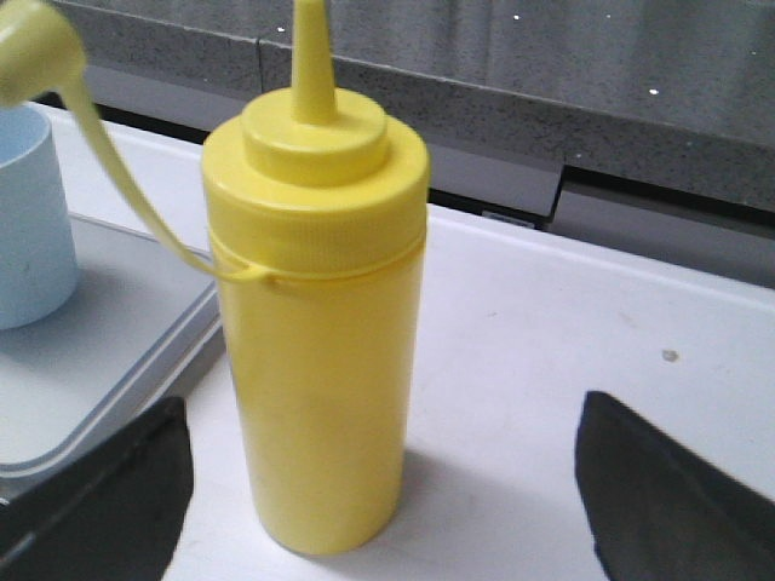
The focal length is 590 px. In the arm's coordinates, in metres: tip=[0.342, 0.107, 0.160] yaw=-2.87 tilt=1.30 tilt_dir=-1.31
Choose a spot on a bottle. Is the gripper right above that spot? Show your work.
Bottle: pixel (316, 178)
Going straight down, the gripper lands: below the image
Error right in the image ≈ -0.020 m
Error up in the image ≈ 0.052 m
Image right, in the arm's axes = (cos(yaw), sin(yaw)) = (cos(-2.87), sin(-2.87)) = (-0.963, -0.268)
Image up, in the arm's axes = (-sin(yaw), cos(yaw)) = (0.268, -0.963)
Move = error right × image right + error up × image up = -0.020 × (-0.963, -0.268) + 0.052 × (0.268, -0.963) = (0.033, -0.045) m
Target = tip + move = (0.342, 0.107) + (0.033, -0.045) = (0.375, 0.062) m
Length of the move = √(0.033² + (-0.045)²) = 0.056 m
Lined up (within 0.02 m)? 0.056 ≥ 0.02, so no
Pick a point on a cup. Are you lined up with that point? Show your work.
Cup: pixel (39, 269)
Going straight down, the gripper lands: below the image
Error right in the image ≈ -0.148 m
Error up in the image ≈ 0.133 m
Image right, in the arm's axes = (cos(yaw), sin(yaw)) = (cos(-2.87), sin(-2.87)) = (-0.963, -0.268)
Image up, in the arm's axes = (-sin(yaw), cos(yaw)) = (0.268, -0.963)
Move = error right × image right + error up × image up = -0.148 × (-0.963, -0.268) + 0.133 × (0.268, -0.963) = (0.178, -0.088) m
Target = tip + move = (0.342, 0.107) + (0.178, -0.088) = (0.520, 0.019) m
Length of the move = √(0.178² + (-0.088)²) = 0.199 m
Lined up (within 0.02 m)? 0.199 ≥ 0.02, so no
